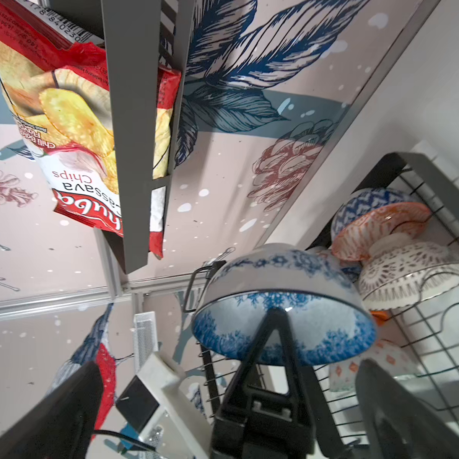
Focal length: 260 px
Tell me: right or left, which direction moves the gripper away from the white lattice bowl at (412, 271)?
left
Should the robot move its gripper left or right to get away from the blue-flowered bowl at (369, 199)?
left
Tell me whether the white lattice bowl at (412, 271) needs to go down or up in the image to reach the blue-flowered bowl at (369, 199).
up
